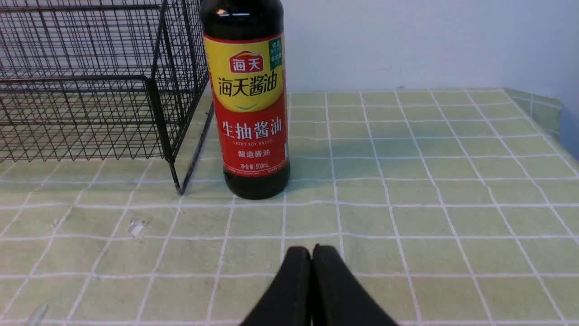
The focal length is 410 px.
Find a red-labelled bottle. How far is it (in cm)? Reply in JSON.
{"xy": [242, 21], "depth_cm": 28.9}
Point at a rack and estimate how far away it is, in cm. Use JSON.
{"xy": [71, 53], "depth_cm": 54.9}
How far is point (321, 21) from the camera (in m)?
0.52
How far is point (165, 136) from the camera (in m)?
0.36
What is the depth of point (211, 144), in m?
0.47
